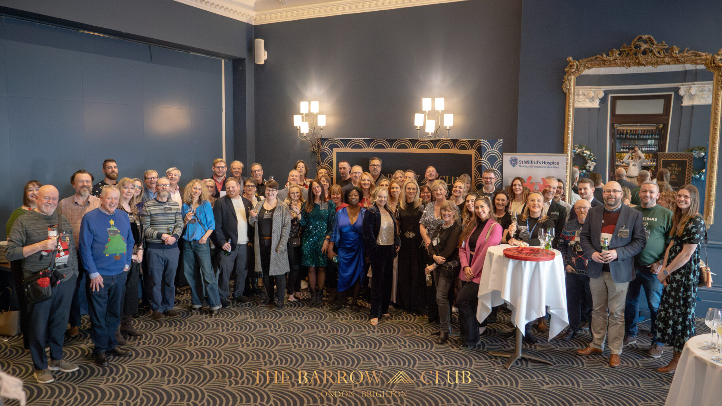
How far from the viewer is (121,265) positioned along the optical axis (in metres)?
4.03

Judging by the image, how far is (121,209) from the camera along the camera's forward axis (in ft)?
15.0

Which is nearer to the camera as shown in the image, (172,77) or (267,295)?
(267,295)

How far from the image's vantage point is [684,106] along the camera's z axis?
5.82m

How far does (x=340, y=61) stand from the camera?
8477 millimetres

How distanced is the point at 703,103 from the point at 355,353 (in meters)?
5.04

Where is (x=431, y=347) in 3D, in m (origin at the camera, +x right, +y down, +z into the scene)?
(0.65, 1.33, 4.43)

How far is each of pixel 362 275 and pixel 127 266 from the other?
2.41 metres

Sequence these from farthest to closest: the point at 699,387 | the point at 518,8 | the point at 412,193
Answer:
the point at 518,8
the point at 412,193
the point at 699,387

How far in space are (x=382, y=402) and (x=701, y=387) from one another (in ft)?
6.40

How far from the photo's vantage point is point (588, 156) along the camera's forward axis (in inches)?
248

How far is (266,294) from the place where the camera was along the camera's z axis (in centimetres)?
596

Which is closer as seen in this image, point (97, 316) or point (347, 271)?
point (97, 316)

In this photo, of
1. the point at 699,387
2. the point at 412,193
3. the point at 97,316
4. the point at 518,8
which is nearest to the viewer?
the point at 699,387

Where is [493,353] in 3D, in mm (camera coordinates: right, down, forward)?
(1162, 1328, 4254)

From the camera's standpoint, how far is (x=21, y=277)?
369 cm

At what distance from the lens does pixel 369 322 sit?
5094mm

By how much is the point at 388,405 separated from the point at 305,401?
1.95 feet

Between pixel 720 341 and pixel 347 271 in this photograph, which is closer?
pixel 720 341

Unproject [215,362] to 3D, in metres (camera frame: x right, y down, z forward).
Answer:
(-1.23, 1.35, 4.11)

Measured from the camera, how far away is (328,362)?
4.12 meters

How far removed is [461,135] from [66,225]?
18.8ft

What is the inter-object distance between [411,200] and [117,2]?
16.9 feet
